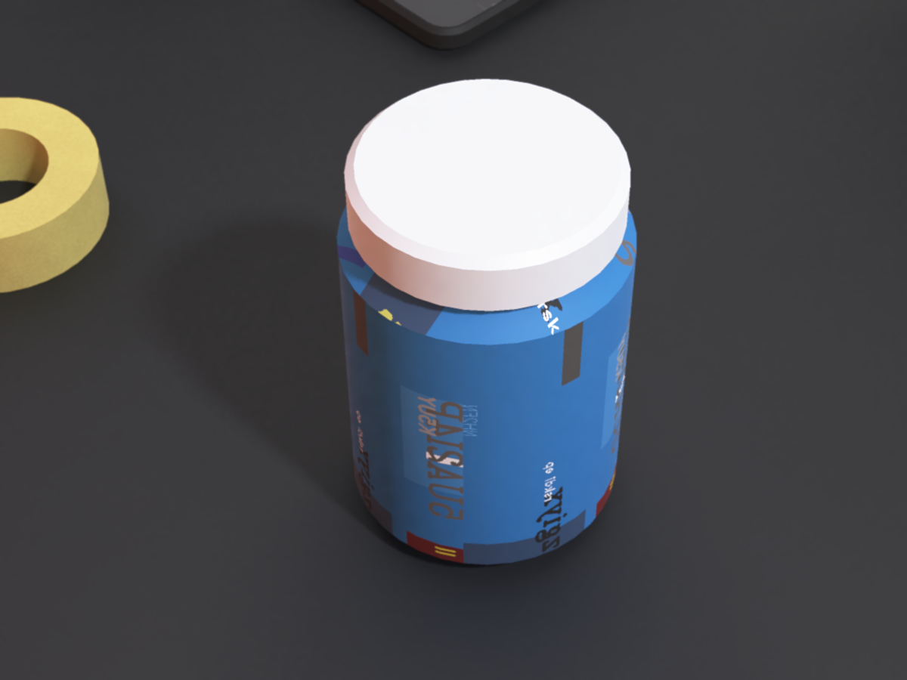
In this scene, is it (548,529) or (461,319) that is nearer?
(461,319)

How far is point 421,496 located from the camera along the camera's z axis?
1.284 ft

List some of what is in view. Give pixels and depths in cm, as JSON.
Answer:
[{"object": "jar", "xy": [486, 316], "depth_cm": 35.0}]

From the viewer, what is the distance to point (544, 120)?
1.202ft

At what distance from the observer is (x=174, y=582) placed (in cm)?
40.8

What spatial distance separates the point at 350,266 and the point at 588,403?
0.059 m

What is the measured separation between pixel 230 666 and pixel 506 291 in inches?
4.40

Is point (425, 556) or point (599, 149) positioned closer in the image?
point (599, 149)

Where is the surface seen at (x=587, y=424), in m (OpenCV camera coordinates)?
(0.029, 0.018, 0.381)

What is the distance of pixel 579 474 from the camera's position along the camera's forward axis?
392mm

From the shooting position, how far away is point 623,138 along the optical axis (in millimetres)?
514

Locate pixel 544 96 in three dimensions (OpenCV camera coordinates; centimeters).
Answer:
(1.9, -5.1, 37.2)

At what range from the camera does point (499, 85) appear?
374 millimetres

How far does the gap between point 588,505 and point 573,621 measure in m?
0.026

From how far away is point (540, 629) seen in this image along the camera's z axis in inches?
15.69

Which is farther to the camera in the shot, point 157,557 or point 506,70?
point 506,70

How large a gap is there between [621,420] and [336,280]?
8.8 centimetres

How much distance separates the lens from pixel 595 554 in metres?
0.413
